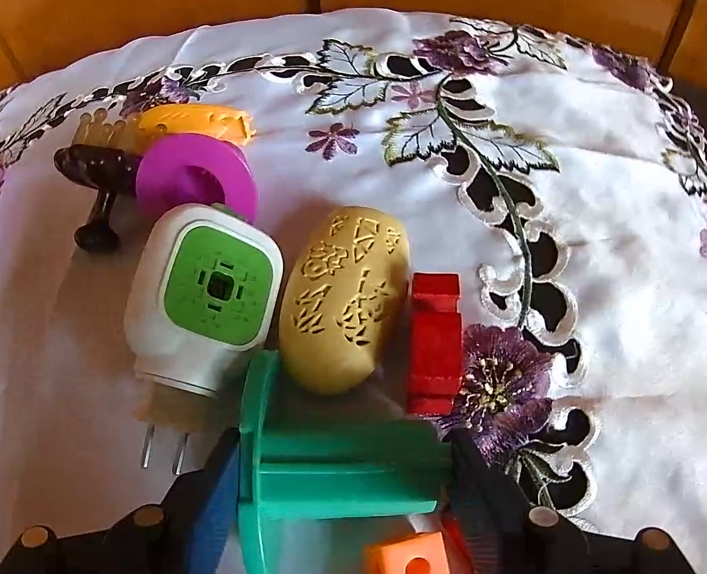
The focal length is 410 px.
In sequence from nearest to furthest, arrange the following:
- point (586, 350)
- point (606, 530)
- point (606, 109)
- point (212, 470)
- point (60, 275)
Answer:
point (212, 470), point (606, 530), point (586, 350), point (60, 275), point (606, 109)

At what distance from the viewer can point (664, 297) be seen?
6.19 inches

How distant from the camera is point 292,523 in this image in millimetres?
122

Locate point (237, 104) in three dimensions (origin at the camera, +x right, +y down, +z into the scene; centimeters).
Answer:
(-7.1, -11.6, 23.1)

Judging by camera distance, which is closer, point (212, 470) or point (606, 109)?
point (212, 470)

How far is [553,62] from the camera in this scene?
24.8cm

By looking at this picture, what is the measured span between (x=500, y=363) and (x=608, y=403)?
0.051m

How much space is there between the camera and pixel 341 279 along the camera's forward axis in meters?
0.139

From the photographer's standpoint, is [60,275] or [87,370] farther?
[60,275]

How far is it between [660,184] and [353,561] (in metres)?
0.256

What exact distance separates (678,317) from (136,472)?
0.820ft

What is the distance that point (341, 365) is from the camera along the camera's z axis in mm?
129

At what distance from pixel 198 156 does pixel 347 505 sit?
13.8 centimetres

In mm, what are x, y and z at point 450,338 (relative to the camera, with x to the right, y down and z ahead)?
(30, 16, 123)

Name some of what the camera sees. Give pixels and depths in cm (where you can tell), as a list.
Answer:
- purple ring (193, 182)
- embroidered cloth (586, 263): 16.8 cm
- green spool (346, 468): 9.7 cm
- dark stand (98, 176): 15.4 cm

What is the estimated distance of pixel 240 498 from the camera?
0.299 ft

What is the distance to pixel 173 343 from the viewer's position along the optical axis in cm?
11.4

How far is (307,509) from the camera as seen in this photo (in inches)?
3.74
